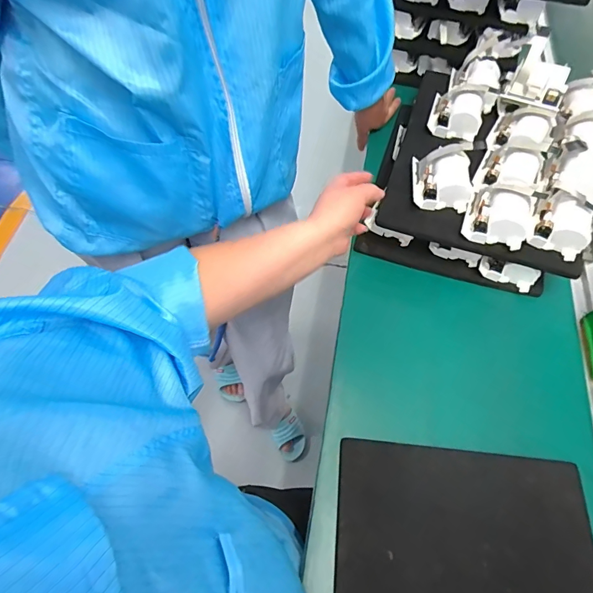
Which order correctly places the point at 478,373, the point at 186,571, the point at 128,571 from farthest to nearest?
1. the point at 478,373
2. the point at 186,571
3. the point at 128,571

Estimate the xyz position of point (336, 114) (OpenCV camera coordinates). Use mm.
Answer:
(122, -556, 1223)

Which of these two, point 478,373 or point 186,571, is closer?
point 186,571

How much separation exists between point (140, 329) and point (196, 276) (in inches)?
3.85

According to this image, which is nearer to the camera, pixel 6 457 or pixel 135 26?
pixel 6 457

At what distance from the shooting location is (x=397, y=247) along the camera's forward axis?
0.564 meters

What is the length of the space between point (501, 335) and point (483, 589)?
0.992 ft

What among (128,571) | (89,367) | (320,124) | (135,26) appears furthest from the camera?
(320,124)

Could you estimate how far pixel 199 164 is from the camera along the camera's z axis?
0.450m

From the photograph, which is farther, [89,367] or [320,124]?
[320,124]

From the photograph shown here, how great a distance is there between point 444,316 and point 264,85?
37.7cm

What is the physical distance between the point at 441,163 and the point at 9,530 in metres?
0.551

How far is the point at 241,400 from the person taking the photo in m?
1.238

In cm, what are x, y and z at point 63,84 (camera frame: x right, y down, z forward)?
(-23.0, -20.9, 39.2)

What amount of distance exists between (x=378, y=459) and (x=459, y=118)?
474 millimetres

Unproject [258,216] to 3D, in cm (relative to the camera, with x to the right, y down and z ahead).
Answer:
(-5.4, -11.4, 56.7)

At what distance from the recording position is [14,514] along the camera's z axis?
6.32 inches

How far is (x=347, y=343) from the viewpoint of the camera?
511 mm

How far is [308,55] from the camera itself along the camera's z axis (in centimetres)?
108.9

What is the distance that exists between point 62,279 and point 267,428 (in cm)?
90.2

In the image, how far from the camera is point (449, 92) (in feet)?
2.018

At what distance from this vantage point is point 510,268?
52.2 cm

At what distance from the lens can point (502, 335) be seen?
1.784 feet
